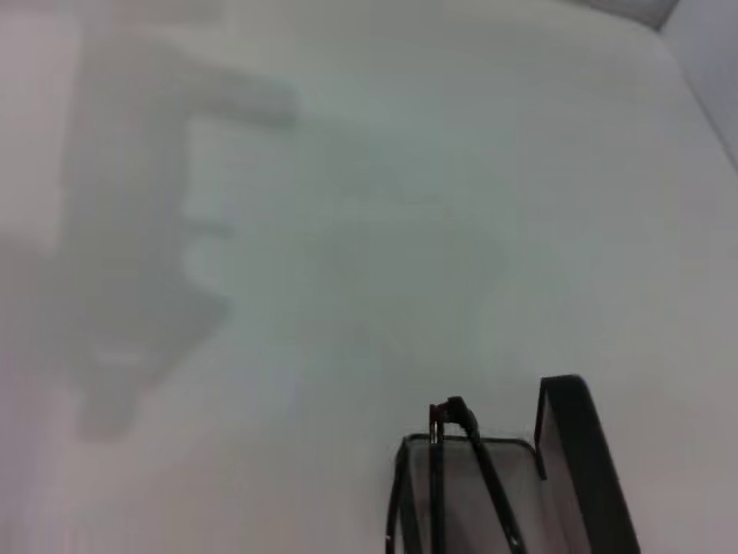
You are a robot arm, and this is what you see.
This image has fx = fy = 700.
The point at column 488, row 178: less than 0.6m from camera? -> Yes.
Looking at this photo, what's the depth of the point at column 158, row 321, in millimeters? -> 320
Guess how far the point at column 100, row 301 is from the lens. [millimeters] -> 316
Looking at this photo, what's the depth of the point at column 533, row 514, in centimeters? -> 30.9
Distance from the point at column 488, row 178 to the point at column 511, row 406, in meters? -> 0.170
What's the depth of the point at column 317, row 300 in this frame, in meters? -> 0.356
